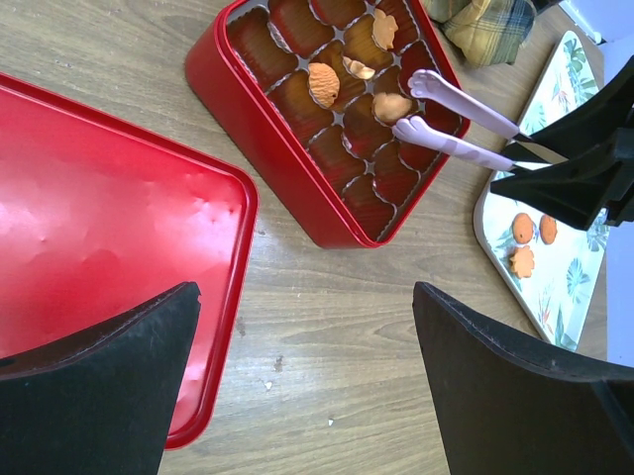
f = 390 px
With respect to the red lid, does a leftward slide of the gripper in the camera image move it away from it or toward it?
(A) toward it
(B) away from it
(A)
If the image is split into two equal columns numbered 0 and 1 from the left, which holds the red lid, column 1 or column 0?
(A) column 0
(B) column 1
(A)
